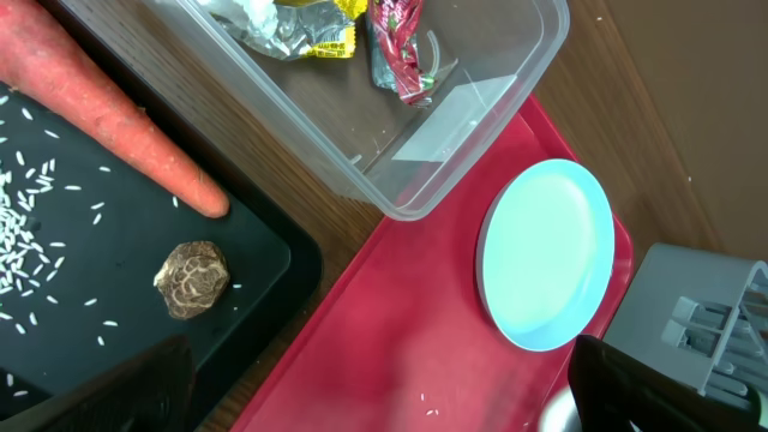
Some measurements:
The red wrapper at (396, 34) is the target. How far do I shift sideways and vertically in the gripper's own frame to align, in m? right: 0.01, up: 0.07
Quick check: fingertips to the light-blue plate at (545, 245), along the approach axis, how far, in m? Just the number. 0.27
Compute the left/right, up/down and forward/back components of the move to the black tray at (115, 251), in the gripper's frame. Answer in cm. left: 16, down: 4, forward: 12
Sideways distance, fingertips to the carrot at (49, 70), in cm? left: 15
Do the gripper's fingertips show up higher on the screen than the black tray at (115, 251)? no
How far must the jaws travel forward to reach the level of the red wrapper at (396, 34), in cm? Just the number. 24
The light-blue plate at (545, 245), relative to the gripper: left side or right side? right
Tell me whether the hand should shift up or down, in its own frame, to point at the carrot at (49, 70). up
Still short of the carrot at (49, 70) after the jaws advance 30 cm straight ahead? no
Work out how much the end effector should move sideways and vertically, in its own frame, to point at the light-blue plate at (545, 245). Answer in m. right: 0.16, down: 0.13
